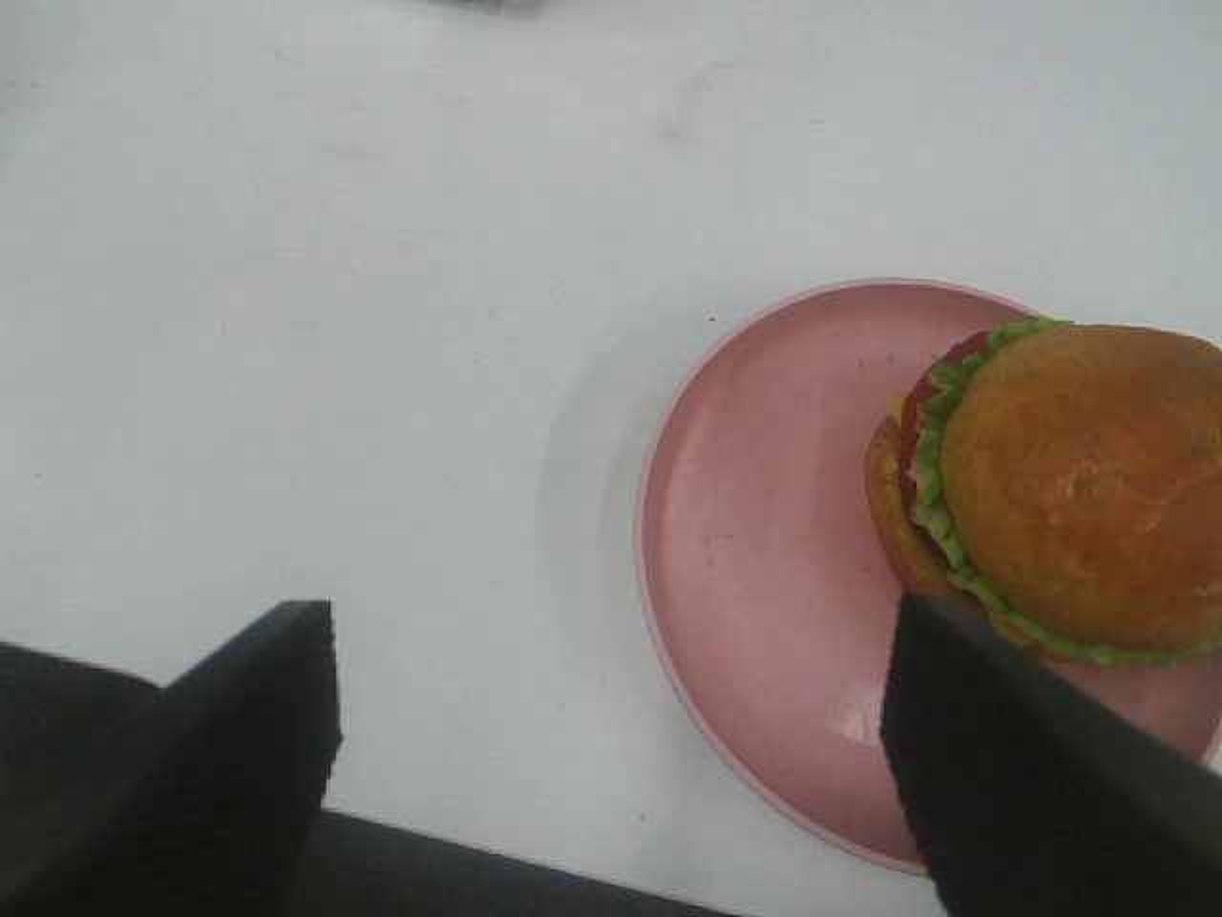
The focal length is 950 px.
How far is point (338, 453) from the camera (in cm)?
35.8
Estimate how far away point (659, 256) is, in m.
0.401
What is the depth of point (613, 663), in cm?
33.2
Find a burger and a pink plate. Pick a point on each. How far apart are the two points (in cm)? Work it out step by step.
Burger: at (1060, 499), depth ≈ 26.0 cm
Pink plate: at (764, 593), depth ≈ 33.8 cm
Difference across the image ≈ 7.8 cm
Depth difference = 33.8 - 26.0 = 7.8 cm
Distance = sqrt(difference across the image^2 + depth difference^2) = sqrt(7.8^2 + 7.8^2) = 11.0 cm
